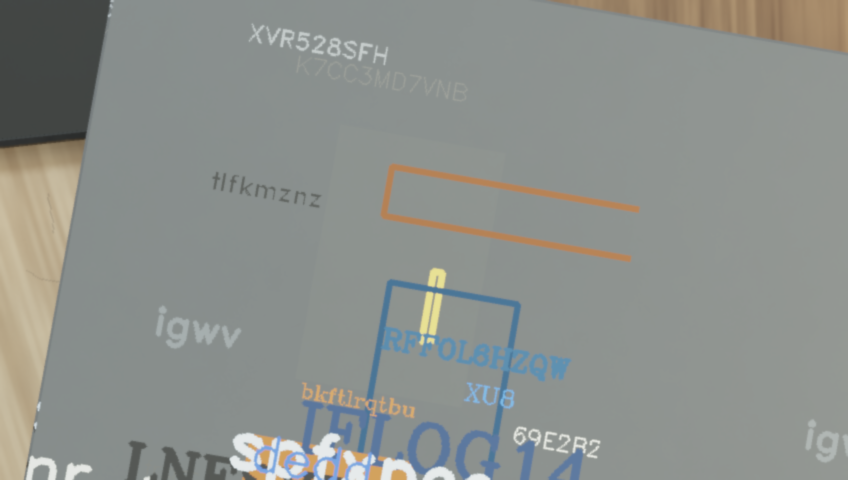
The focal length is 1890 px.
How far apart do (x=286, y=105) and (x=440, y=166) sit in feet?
0.128

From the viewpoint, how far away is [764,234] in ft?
1.447

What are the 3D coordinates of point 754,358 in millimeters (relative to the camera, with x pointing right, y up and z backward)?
(77, -28, -440)

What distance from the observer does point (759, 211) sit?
44.1cm

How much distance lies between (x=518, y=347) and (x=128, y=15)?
120 millimetres

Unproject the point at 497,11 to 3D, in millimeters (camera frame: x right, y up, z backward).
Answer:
(17, 54, -443)

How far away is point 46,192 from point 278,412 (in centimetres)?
13.3

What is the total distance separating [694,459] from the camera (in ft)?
1.440

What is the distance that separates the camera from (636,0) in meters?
0.539

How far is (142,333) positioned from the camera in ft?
1.444

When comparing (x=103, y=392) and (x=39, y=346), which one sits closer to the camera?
(x=103, y=392)

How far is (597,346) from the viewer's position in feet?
1.444

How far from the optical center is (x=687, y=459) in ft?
1.440

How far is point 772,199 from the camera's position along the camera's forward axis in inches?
17.38

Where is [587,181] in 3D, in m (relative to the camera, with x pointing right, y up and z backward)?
(0.038, 0.014, -0.442)

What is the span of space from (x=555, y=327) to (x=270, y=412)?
69mm

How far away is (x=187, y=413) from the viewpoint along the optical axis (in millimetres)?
440

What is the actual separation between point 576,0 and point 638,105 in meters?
0.104

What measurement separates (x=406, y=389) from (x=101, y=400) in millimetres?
71

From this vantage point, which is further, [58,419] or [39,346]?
[39,346]
